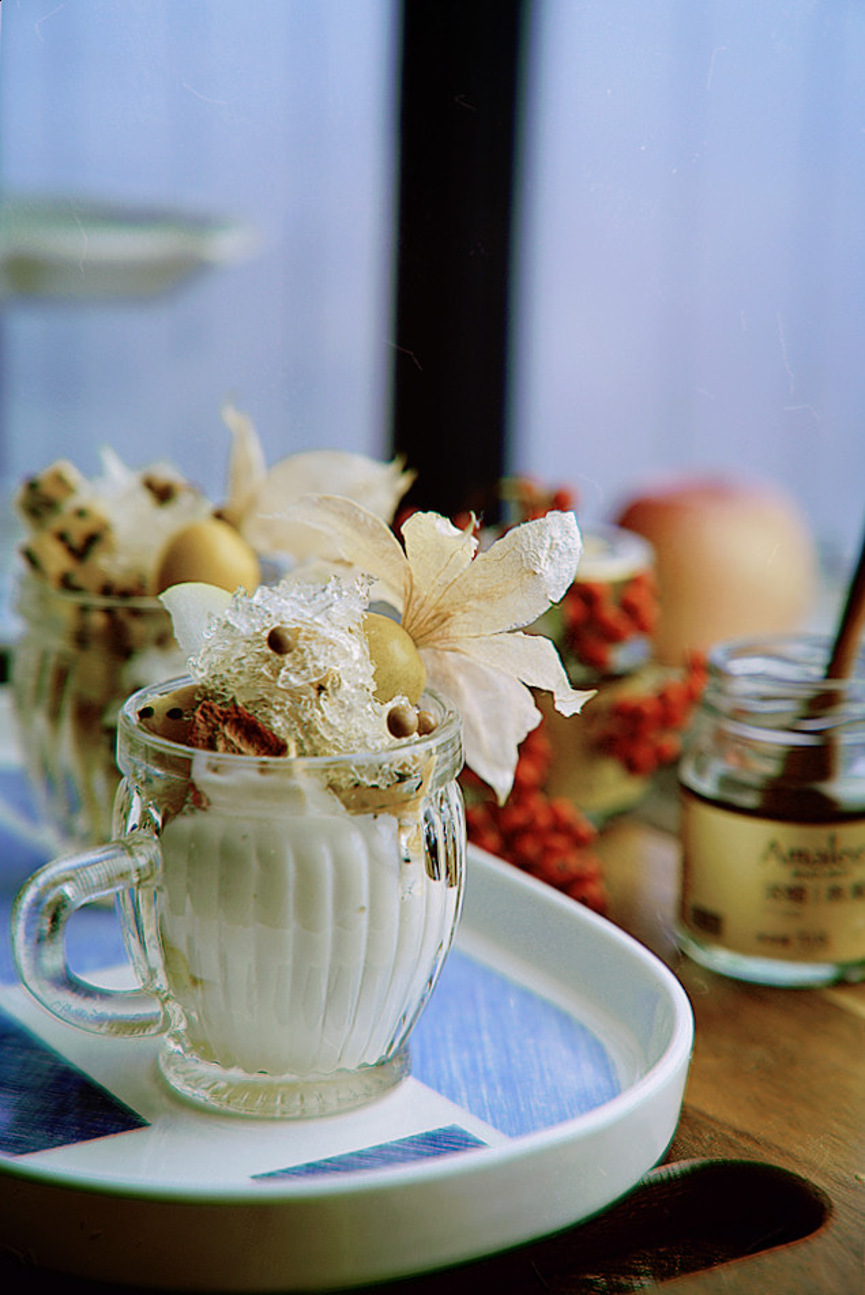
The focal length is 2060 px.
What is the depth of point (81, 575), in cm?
52.5
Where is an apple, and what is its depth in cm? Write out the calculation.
Location: (722, 560)
Edge pixels: (640, 489), (800, 627)
Apparent span = √((800 − 640)² + (627 − 489)²) = 211 px
True span ≈ 7.8 cm
Depth = focal length × true span ÷ apparent span = 2060 × 7.8 ÷ 211 = 76.2 cm
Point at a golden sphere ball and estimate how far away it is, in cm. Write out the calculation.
Location: (209, 557)
Edge pixels: (161, 556), (258, 560)
Apparent span = √((258 − 161)² + (560 − 556)²) = 97 px
True span ≈ 2.3 cm
Depth = focal length × true span ÷ apparent span = 2060 × 2.3 ÷ 97 = 48.8 cm
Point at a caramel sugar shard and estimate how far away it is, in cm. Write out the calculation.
Location: (232, 731)
Edge pixels: (192, 719), (286, 748)
Apparent span = √((286 − 192)² + (748 − 719)²) = 98 px
True span ≈ 1.9 cm
Depth = focal length × true span ÷ apparent span = 2060 × 1.9 ÷ 98 = 39.9 cm
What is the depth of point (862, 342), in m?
0.722
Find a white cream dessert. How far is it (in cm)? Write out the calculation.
Location: (304, 840)
Edge pixels: (300, 583), (308, 1077)
Apparent span = √((308 − 300)² + (1077 − 583)²) = 494 px
True span ≈ 9.8 cm
Depth = focal length × true span ÷ apparent span = 2060 × 9.8 ÷ 494 = 40.9 cm
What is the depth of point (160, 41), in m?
0.531
